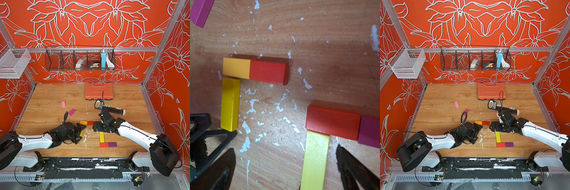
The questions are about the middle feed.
Does the yellow block near (x=230, y=104) fit in 8cm of space side to side? Return JSON.
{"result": true}

farther from camera: the red block near (x=268, y=72) or the orange block near (x=236, y=67)? Return JSON.
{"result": "orange block"}

Estimate the distance between the camera and the yellow block near (x=230, y=104). Use centimetres. A rough figure will do. Return JSON.
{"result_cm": 19}

Give me a length estimate for the yellow block near (x=230, y=104). Use centimetres. A rough figure will do. Return JSON.
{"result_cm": 9}

Distance, the yellow block near (x=230, y=104) to the orange block near (x=236, y=67) in centimetres? A rough figure will do. Return JSON.
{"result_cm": 6}

